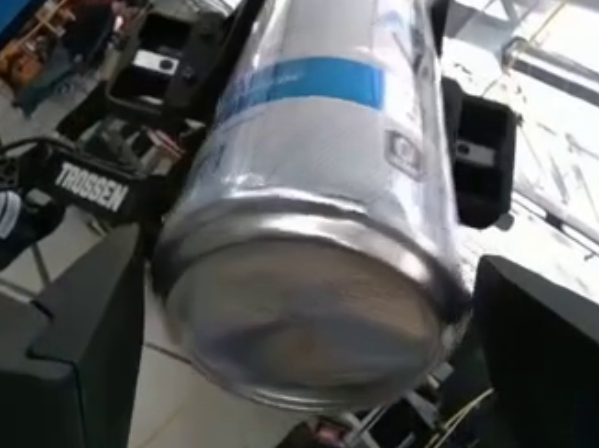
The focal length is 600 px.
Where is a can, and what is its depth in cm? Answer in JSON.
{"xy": [309, 285], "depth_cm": 9.3}
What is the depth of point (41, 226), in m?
0.558
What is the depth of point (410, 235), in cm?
9.1
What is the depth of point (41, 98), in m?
4.185
